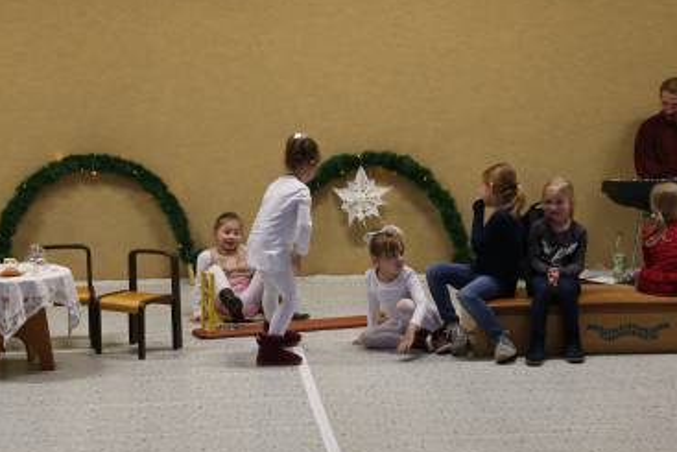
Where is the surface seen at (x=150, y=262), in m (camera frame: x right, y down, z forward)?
(-1.54, 0.30, 10.71)

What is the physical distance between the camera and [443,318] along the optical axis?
820cm

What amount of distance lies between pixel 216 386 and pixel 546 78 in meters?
4.70

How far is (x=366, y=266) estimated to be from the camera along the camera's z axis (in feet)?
35.5

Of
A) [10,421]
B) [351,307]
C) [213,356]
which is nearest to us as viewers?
[10,421]

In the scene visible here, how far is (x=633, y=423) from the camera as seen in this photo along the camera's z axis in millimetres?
6573

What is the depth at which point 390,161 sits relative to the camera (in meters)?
10.6

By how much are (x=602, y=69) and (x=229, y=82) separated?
305cm

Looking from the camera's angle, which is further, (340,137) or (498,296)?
(340,137)

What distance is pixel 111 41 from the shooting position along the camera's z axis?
34.1ft

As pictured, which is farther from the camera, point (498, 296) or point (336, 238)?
point (336, 238)

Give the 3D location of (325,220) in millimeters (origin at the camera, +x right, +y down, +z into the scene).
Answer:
(-106, -45, 10738)

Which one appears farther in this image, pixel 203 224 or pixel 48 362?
pixel 203 224

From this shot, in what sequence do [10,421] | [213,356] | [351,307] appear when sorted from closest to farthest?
[10,421]
[213,356]
[351,307]

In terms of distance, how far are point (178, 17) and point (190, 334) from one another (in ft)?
9.59

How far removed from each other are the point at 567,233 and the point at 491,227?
50 cm

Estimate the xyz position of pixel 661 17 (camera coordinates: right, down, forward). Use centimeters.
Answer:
(263, -170, 1083)

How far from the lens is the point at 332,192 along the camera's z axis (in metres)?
10.7

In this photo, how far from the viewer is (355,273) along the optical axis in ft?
35.6

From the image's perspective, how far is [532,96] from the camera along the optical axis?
10.8 m

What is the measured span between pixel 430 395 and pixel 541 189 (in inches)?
162

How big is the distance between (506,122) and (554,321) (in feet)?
10.3

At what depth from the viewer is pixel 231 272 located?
30.1 feet
